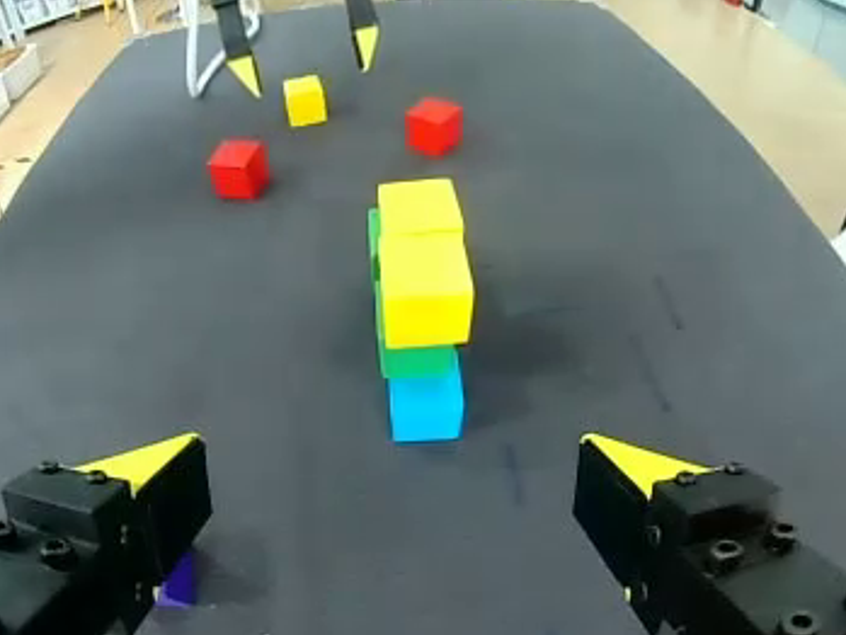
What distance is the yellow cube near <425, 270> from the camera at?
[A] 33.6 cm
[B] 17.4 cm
[B]
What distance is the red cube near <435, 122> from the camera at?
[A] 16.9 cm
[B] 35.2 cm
[B]
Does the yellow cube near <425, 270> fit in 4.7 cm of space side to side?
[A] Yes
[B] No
[A]
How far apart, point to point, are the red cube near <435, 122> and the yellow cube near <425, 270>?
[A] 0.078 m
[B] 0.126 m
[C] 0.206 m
[C]
